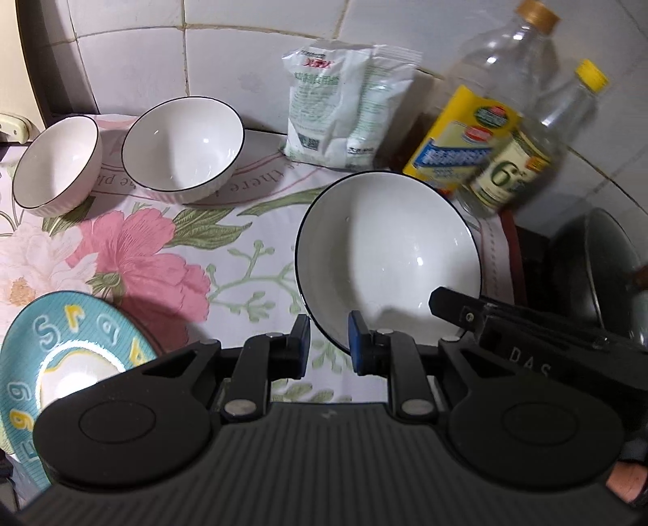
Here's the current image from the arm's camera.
What's the z-distance of the spot at column 504, row 397 from the camera in cm? Number only. 5.7
I'm wondering how far the spot at column 254, row 174 is from the large white bowl @ column 389, row 251. (in cm) Number only. 17.3
The spot at column 195, row 151 — depth in cm? Number only. 28.7
